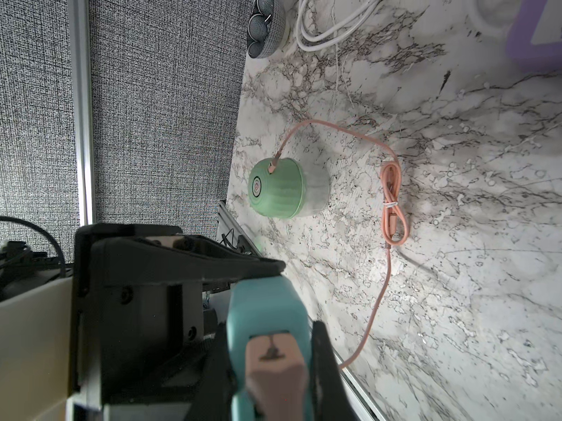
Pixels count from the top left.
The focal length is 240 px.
> Measure how far the point at (226, 169) and the point at (456, 137) are from each other.
A. 70 centimetres B. 136 centimetres C. 36 centimetres
A
> Could you check if the point at (476, 112) is closer to the camera than 9.8 centimetres?
A. Yes B. No
B
> Give me the depth of the point at (174, 135).
A. 70 centimetres B. 20 centimetres C. 38 centimetres D. 11 centimetres
A
> Let me know the depth of the point at (340, 152).
A. 37 centimetres B. 20 centimetres
A
> ok so the point at (458, 99) and the point at (344, 339), which one is further away from the camera in this shot
A. the point at (344, 339) B. the point at (458, 99)
A
> what is distance of the point at (456, 137) to the camera
A. 89 centimetres B. 46 centimetres C. 13 centimetres D. 24 centimetres
D
> How far do you reckon the point at (476, 112) is from the point at (174, 135)?
A. 16 centimetres B. 34 centimetres C. 71 centimetres
C
